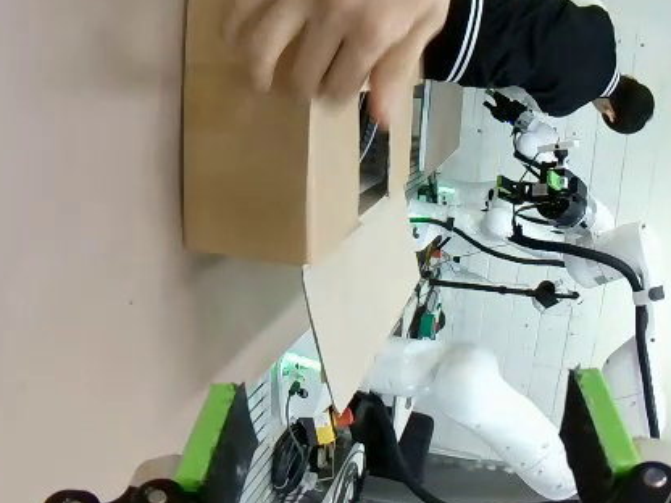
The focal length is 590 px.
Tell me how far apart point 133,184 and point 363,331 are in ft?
0.84

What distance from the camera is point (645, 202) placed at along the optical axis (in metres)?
3.00

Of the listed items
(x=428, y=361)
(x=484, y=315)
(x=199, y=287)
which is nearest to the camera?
(x=199, y=287)

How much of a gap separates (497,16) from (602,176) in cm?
232.6

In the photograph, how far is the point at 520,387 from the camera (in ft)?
11.93

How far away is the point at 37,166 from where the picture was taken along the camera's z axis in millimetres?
290

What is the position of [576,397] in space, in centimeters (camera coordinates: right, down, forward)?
(5.6, 3.5, 12.7)

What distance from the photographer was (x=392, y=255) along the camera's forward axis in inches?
25.55

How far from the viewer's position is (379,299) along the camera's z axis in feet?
1.95

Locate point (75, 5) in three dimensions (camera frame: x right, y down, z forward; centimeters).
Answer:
(-14.9, -13.6, 28.8)

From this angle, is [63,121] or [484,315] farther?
[484,315]

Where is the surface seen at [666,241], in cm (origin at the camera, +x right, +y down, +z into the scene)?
(191.2, -3.6, 301.6)

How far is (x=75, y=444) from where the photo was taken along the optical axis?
0.35 metres

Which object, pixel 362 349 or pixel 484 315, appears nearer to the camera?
pixel 362 349

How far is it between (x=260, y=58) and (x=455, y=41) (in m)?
0.81

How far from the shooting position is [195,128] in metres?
0.41

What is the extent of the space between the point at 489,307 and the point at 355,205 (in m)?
3.22

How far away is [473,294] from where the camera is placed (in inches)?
140.80

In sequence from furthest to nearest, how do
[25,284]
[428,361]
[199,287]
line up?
[428,361] > [199,287] > [25,284]

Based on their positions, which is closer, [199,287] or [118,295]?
[118,295]

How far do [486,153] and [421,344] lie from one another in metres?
2.34

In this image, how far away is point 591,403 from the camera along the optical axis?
118 millimetres

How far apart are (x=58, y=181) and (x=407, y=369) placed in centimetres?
79.5
